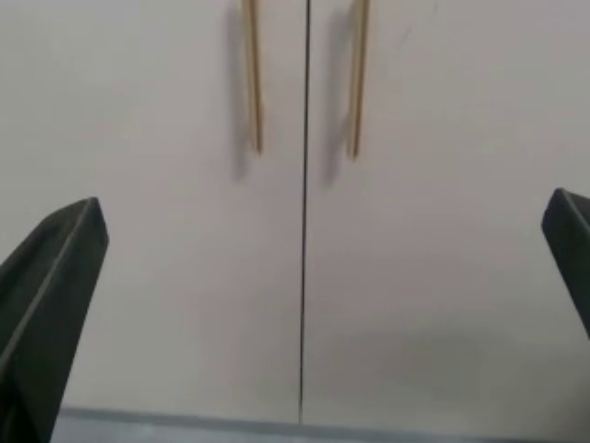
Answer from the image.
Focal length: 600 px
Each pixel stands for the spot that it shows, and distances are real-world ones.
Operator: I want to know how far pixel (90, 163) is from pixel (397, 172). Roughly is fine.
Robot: My estimate is 11 in.
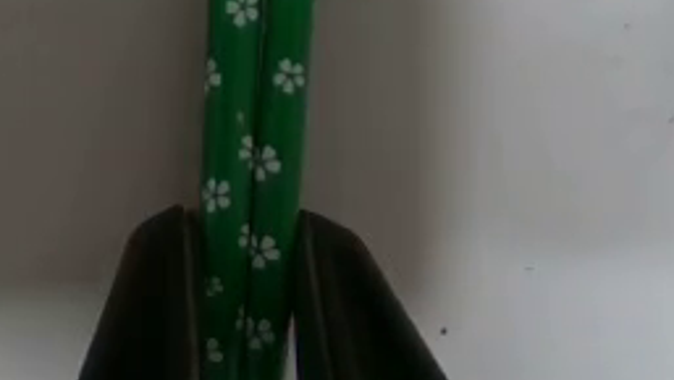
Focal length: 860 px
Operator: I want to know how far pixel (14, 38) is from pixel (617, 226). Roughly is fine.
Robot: My estimate is 4 in.
